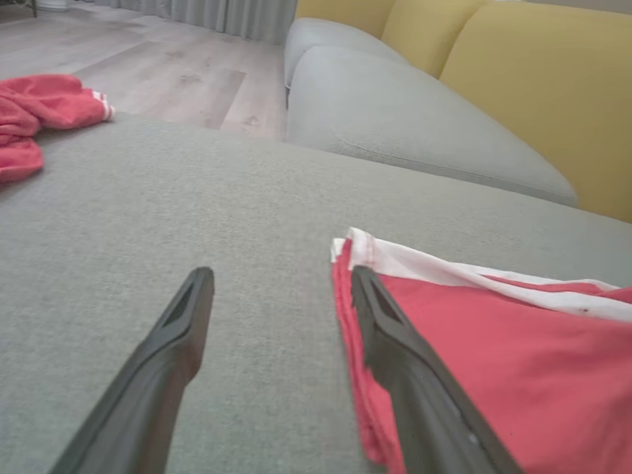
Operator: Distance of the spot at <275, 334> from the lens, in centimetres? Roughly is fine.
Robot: approx. 20 cm
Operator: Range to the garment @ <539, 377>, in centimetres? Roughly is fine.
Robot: approx. 20 cm
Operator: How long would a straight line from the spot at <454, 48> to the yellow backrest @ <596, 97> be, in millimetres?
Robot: approx. 848 mm
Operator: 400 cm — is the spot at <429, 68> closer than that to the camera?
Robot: yes
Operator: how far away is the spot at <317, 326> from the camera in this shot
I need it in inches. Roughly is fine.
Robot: approx. 9 in
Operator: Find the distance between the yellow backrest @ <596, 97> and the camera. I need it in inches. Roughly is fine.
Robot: approx. 32 in
